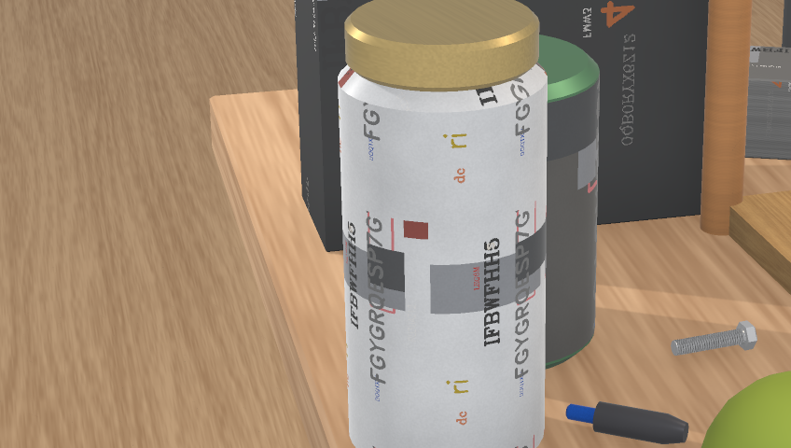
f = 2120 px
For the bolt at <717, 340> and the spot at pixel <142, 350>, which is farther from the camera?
spot at pixel <142, 350>
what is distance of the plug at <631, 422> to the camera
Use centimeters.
72.0
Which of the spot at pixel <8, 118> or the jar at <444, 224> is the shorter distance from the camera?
jar at <444, 224>
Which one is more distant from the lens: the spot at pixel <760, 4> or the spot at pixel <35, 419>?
spot at pixel <760, 4>
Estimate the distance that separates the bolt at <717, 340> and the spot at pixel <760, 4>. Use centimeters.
339.0
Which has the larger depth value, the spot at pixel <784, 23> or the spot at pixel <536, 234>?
spot at pixel <784, 23>
